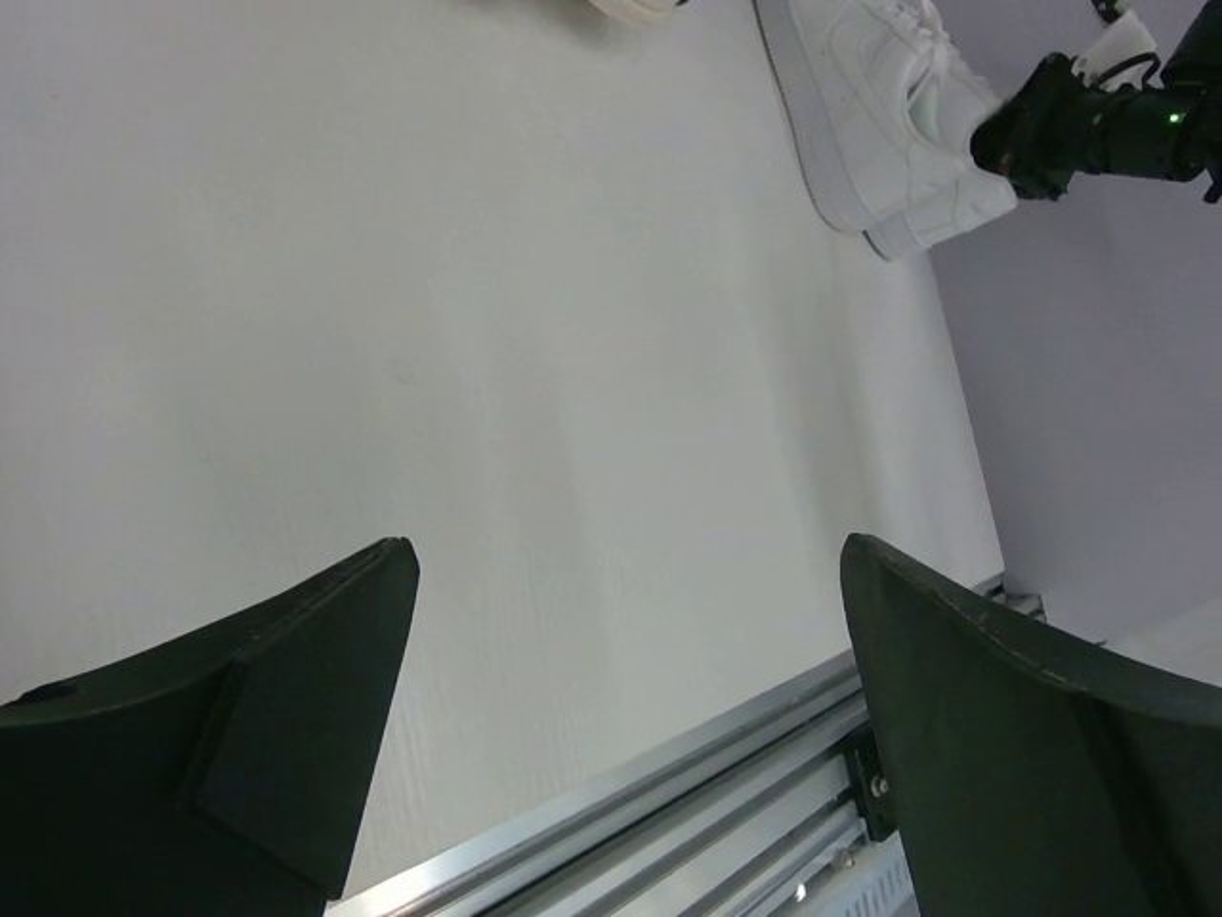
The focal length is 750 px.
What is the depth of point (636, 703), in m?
0.38
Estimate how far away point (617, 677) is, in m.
0.38
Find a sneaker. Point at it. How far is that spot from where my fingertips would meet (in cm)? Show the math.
Where the fingertips would meet: pixel (625, 556), depth ≈ 14.9 cm
Sneaker: pixel (854, 62), depth ≈ 57.1 cm
Ahead = object depth - fingertip depth = 57.1 - 14.9 = 42.2 cm
Right of the fingertips ≈ 17.9 cm
Down from the fingertips ≈ -32.6 cm
Total distance = √(ahead² + right² + down²) = √(42.2² + 17.9² + (-32.6)²) = 56.2 cm
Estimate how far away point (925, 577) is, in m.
0.12
